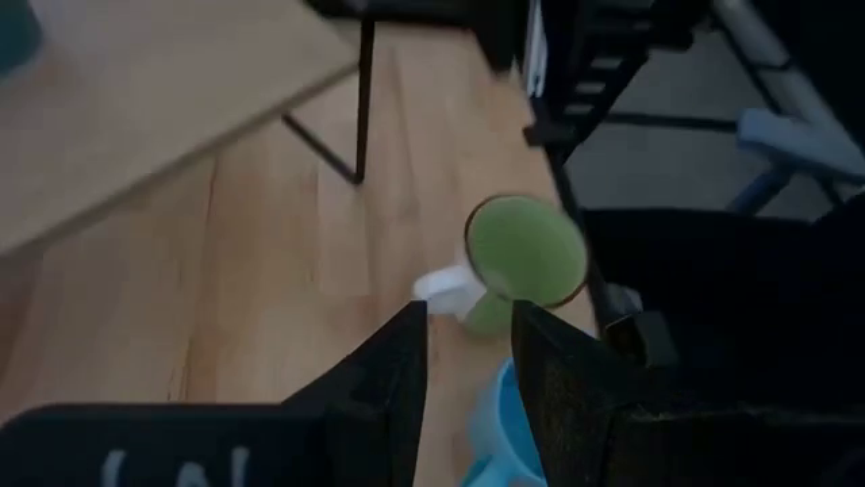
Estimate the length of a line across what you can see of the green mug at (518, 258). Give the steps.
Physical size ≈ 10.9 cm
Opposite edges: (465, 327), (558, 209)
Size in pixels = √((558 - 465)² + (327 - 209)²) = 150 px
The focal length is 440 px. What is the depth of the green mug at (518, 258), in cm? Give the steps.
Distance from the camera = focal length · physical size / size in pixels = 440 · 10.9 / 150 = 32.0 cm
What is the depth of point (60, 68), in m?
0.236
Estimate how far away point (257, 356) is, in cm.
32.5
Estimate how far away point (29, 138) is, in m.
0.214
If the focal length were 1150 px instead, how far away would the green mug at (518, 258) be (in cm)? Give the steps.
Distance from the camera = focal length · physical size / size in pixels = 1150 · 10.9 / 150 = 83.6 cm
